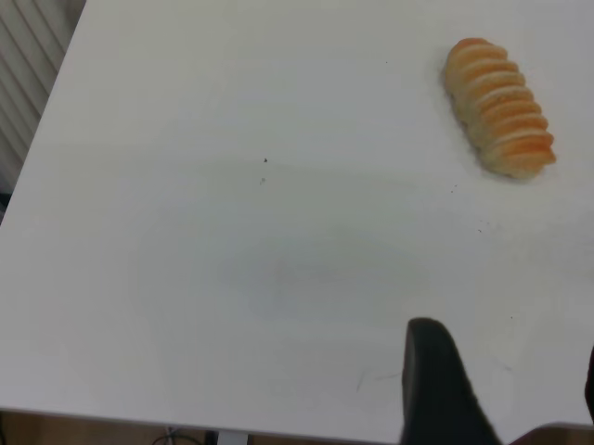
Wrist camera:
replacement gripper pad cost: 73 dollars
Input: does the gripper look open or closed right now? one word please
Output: open
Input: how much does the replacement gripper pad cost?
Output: 73 dollars
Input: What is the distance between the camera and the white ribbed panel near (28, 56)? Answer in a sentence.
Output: Looking through the camera, the white ribbed panel near (28, 56) is about 28 in away.
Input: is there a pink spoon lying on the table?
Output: no, there isn't one
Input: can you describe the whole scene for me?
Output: a white tabletop fills most of the view, with a golden-brown ridged piece of bread near the upper right. dark gripper parts show at the lower right, and there's a pale ribbed surface in the upper left corner. a bit of brown floor and what looks like a cable show along the bottom edge.
